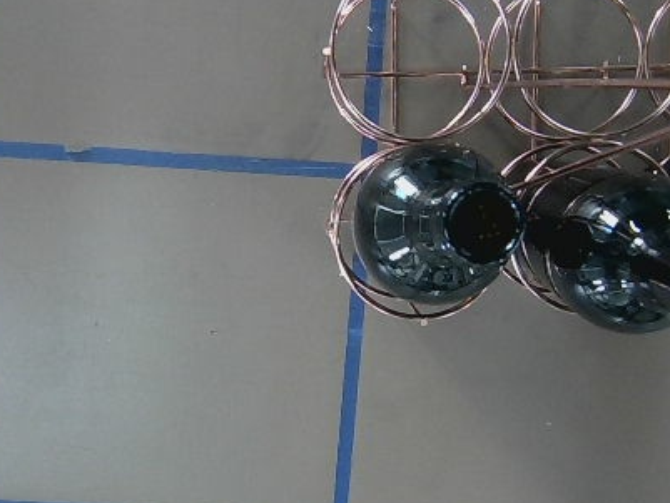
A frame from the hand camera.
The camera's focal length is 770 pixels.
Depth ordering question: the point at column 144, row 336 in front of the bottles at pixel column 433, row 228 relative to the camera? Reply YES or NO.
NO.

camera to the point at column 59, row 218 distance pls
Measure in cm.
48.9 centimeters.

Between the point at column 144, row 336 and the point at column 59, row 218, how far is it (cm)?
9.2 centimeters.

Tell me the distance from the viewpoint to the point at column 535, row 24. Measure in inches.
18.8 inches.

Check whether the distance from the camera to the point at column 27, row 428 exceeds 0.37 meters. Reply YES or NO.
YES.

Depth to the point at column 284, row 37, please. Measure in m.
0.477 meters.

